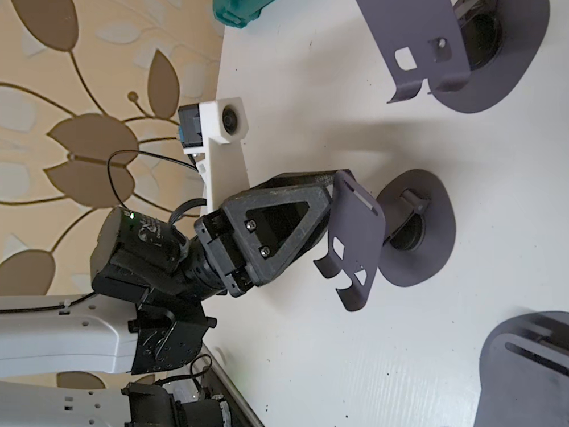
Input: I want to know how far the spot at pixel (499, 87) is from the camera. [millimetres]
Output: 243
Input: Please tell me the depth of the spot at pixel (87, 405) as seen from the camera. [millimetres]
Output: 435
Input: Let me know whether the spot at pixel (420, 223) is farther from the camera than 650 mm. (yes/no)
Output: No.
